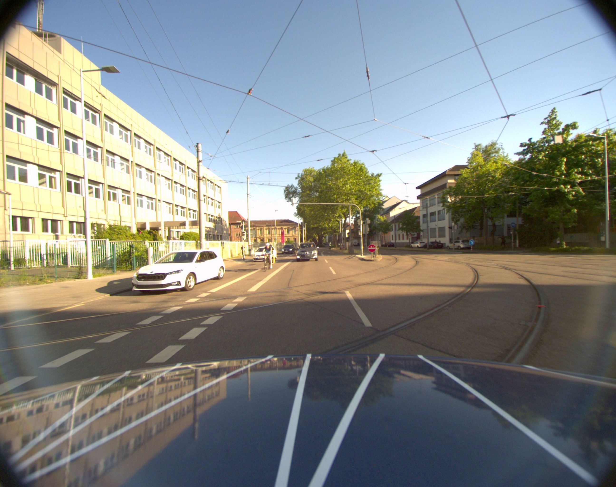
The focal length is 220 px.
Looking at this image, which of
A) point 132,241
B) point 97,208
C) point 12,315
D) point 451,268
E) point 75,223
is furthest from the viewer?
point 97,208

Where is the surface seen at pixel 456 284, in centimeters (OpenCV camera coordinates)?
(561, 145, 823)

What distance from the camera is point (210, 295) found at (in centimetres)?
738

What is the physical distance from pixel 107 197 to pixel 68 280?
24.1 metres

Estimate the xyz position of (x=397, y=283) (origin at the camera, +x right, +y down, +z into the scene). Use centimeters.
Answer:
(360, 151, 881)

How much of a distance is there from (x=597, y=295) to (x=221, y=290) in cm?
1167

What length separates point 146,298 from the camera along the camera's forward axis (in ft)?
23.6

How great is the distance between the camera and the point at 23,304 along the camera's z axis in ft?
21.9

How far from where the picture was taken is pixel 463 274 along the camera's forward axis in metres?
10.6

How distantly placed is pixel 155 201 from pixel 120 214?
7760 mm

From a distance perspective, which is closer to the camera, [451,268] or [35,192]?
[451,268]

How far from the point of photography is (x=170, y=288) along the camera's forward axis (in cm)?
682

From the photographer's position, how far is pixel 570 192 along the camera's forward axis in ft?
65.6

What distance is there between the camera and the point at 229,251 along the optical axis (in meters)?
25.1

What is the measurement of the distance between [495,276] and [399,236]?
207ft

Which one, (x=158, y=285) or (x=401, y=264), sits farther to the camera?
(x=401, y=264)

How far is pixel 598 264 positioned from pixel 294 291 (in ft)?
60.8

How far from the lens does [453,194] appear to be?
3021cm

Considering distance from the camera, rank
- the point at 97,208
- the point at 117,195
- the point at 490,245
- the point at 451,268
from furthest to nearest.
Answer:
the point at 490,245, the point at 117,195, the point at 97,208, the point at 451,268

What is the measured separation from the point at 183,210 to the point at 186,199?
2.72 meters

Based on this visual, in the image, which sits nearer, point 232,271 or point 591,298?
point 591,298

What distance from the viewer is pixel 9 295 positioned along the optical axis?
7.89 meters

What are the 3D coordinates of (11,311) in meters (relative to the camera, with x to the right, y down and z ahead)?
(-8.20, 1.81, 5.96)
